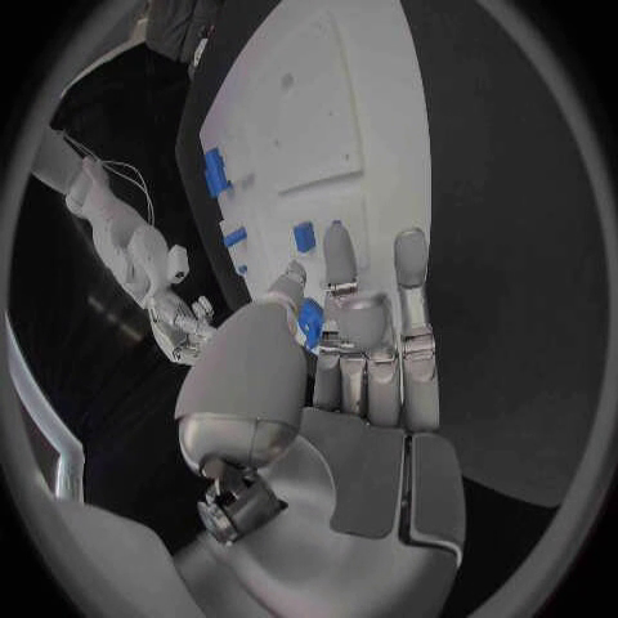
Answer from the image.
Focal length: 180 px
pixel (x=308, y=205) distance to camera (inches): 6.6
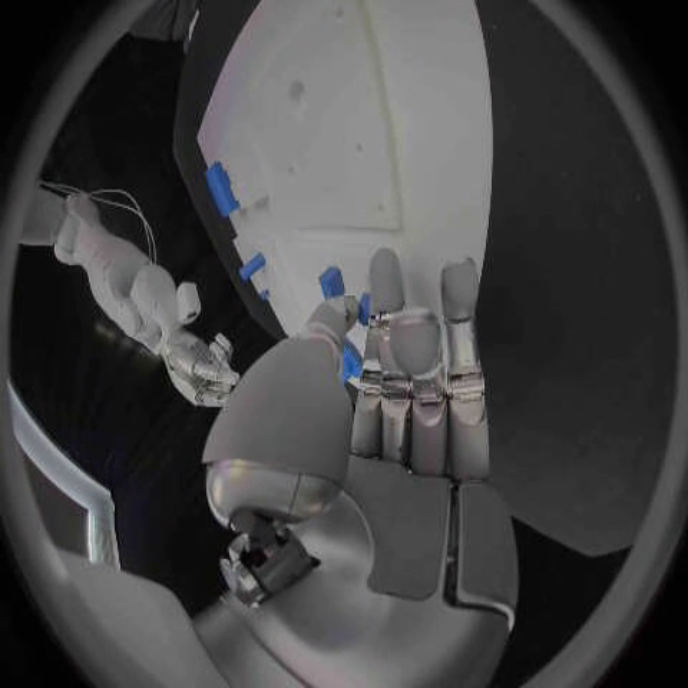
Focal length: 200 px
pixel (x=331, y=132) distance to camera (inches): 3.6
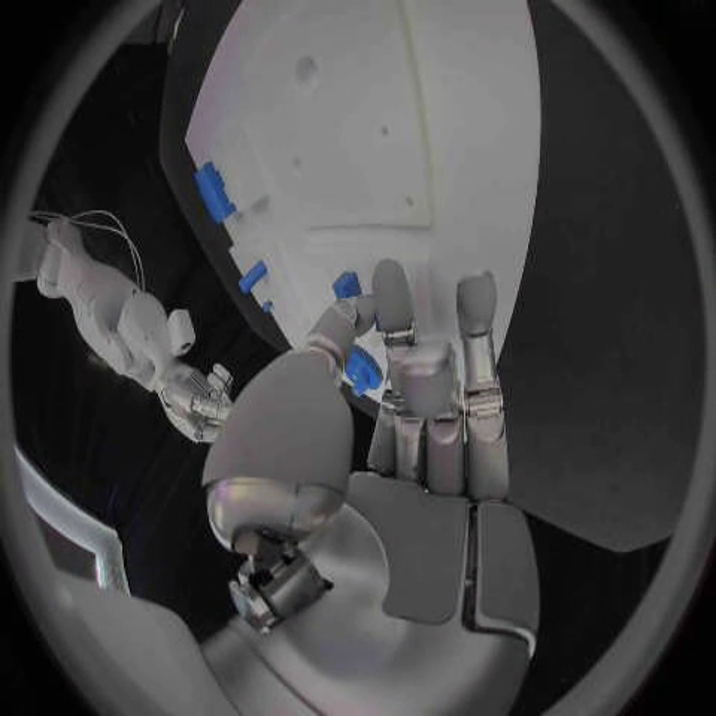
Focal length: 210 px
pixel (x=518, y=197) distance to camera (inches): 2.5
